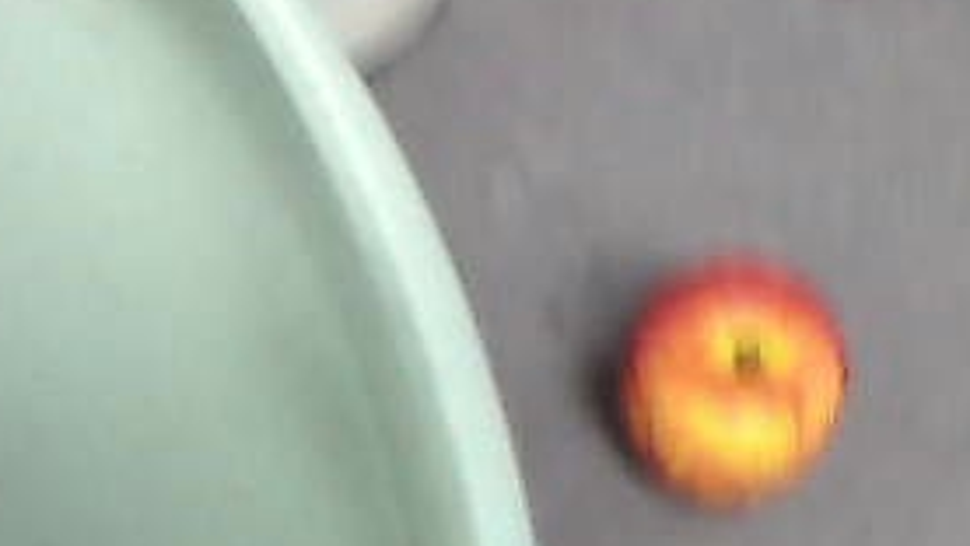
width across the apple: 6.6 cm
